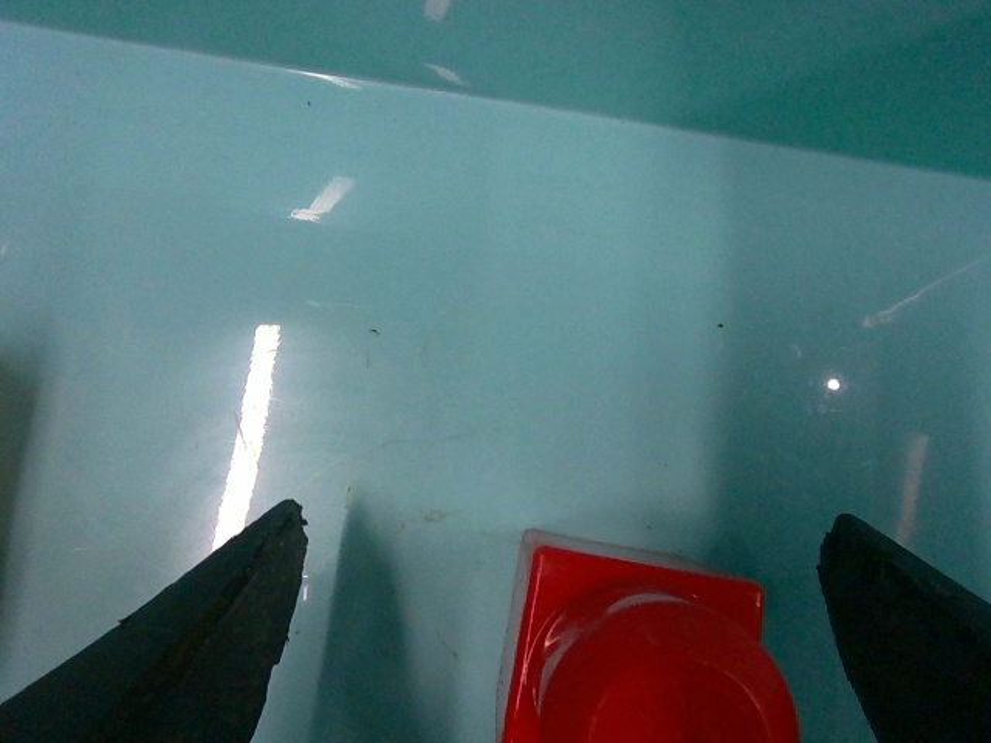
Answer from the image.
Query: Compute the distance from the fingertips to the red block at pixel [641, 652]. (in inches) Use a full sentence.
Result: From the fingertips, the distance to the red block at pixel [641, 652] comes to 1.3 inches.
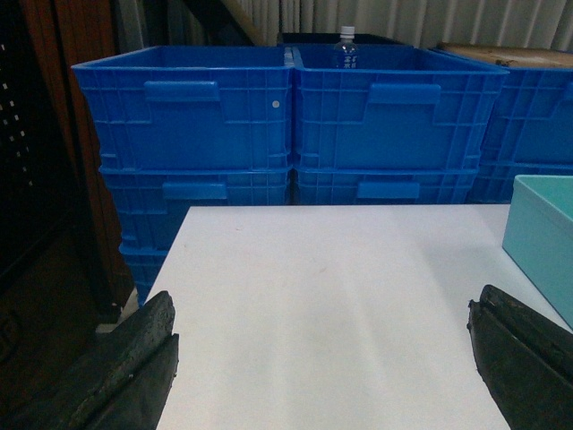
Query: Compute the distance from the fingertips to the blue box at pixel [543, 232]. (in inches) Use a full sentence.
Result: From the fingertips, the distance to the blue box at pixel [543, 232] comes to 16.2 inches.
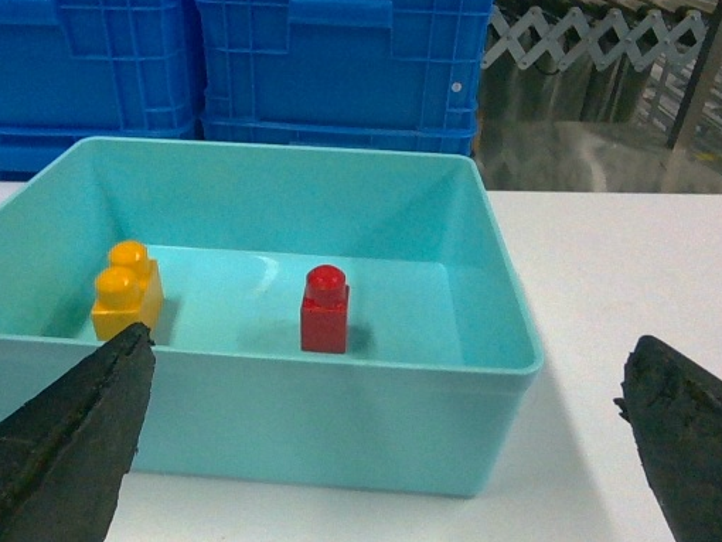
Query: Compute the distance from the fingertips to the blue box at pixel [245, 409]. (in inches) Use a full sentence.
Result: From the fingertips, the distance to the blue box at pixel [245, 409] comes to 7.2 inches.
